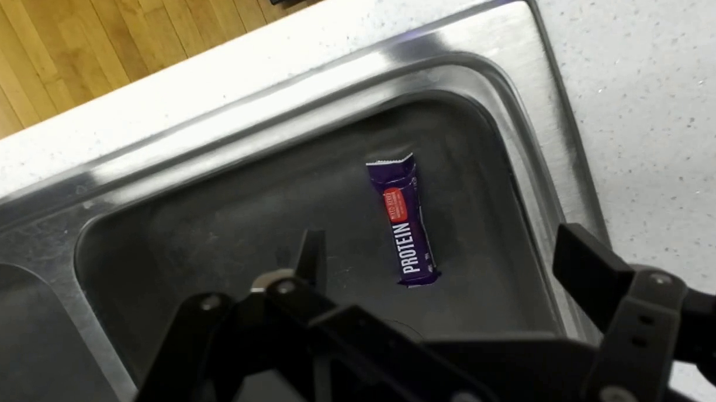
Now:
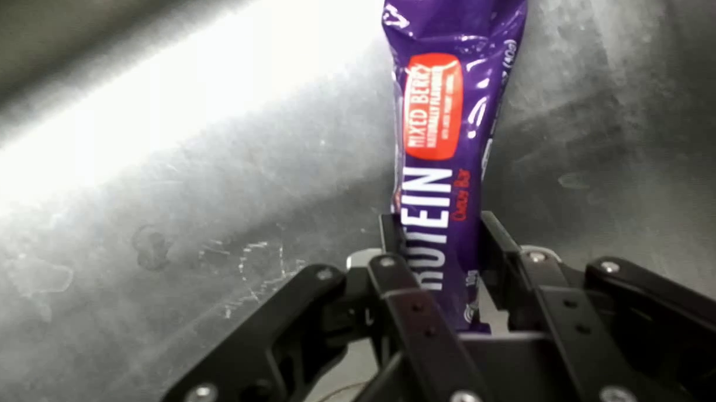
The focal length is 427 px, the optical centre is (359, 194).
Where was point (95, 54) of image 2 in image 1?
[272, 177]
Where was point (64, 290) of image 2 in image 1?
[239, 274]
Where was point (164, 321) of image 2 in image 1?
hidden
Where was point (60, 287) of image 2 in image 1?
[237, 272]
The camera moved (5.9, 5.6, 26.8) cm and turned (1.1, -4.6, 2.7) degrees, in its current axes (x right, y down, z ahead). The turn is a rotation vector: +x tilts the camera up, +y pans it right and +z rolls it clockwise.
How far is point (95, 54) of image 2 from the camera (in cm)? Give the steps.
Match in image 1: (272, 177)
Lens distortion: small
Corrected for the turn = (272, 177) rotated by (-1.1, 4.6, -2.7) degrees = (307, 189)
Disparity in x = 307 - 95 = 212 px
Pixels from centre = 307 - 359 = -52 px
Depth = (focal length * move right - pixels from centre * move ahead) / disparity = (427 * 5.9 - (-52) * 26.8) / 212 = (2519.3 - (-1393.6)) / 212 = 3912.9 / 212 = 18.5 cm
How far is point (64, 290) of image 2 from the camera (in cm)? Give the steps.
Match in image 1: (239, 274)
Lens distortion: small
Corrected for the turn = (239, 274) rotated by (-1.1, 4.6, -2.7) degrees = (279, 286)
Disparity in x = 279 - 64 = 215 px
Pixels from centre = 279 - 359 = -80 px
Depth = (focal length * move right - pixels from centre * move ahead) / disparity = (427 * 5.9 - (-80) * 26.8) / 215 = (2519.3 - (-2144)) / 215 = 4663.3 / 215 = 21.7 cm
